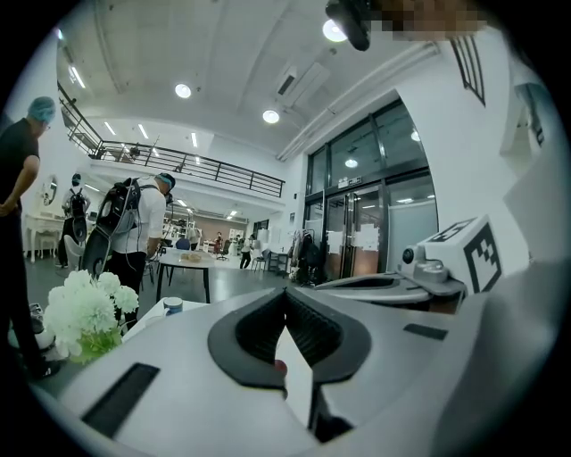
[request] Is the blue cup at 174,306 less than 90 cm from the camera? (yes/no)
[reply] Yes.
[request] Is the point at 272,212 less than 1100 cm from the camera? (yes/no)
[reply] Yes.
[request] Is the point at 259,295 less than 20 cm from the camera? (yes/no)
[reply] Yes.
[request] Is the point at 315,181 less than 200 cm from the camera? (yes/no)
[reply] No.
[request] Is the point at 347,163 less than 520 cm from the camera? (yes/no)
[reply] Yes.
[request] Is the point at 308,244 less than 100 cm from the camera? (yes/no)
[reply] No.
